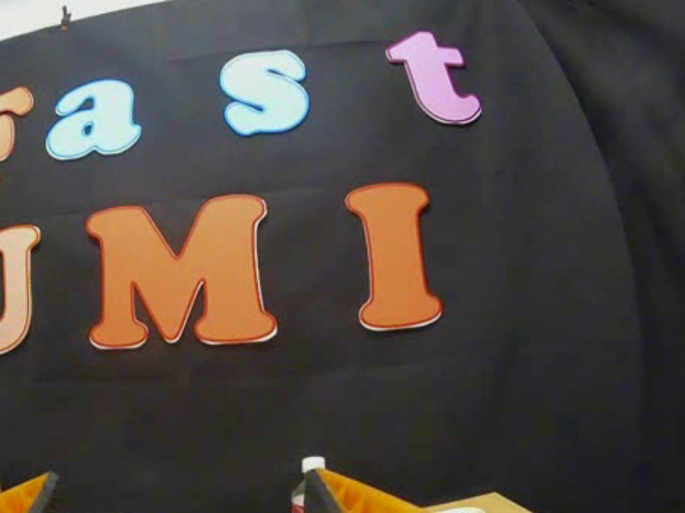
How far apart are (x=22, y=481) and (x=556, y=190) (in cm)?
127.1

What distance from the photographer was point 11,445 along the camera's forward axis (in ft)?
2.435

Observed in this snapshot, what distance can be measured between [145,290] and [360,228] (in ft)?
1.357

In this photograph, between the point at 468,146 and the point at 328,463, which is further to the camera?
the point at 468,146

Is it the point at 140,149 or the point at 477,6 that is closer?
the point at 140,149

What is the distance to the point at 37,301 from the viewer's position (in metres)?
0.820

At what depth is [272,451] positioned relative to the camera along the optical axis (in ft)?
2.608

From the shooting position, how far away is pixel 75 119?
0.928 meters

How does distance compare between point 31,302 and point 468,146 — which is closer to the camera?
point 31,302

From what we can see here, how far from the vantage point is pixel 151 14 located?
1.027 meters

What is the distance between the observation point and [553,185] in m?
0.977

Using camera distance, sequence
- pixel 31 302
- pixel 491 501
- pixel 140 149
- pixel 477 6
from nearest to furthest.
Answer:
pixel 491 501, pixel 31 302, pixel 140 149, pixel 477 6

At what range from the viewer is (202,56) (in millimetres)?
993

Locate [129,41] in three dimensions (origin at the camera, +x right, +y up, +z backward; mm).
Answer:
(-458, 595, -997)

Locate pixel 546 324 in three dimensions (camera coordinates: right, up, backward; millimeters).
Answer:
(404, -138, -901)

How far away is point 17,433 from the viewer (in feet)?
2.462

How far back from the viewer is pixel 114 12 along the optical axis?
1025mm

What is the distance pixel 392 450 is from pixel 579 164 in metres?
0.768

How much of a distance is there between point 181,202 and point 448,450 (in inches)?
28.41

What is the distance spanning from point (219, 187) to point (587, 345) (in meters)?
0.807

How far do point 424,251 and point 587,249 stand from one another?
1.209ft

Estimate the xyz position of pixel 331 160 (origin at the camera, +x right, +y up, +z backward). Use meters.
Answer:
(-0.014, 0.209, -0.941)

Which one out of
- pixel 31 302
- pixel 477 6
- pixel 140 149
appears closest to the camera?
pixel 31 302
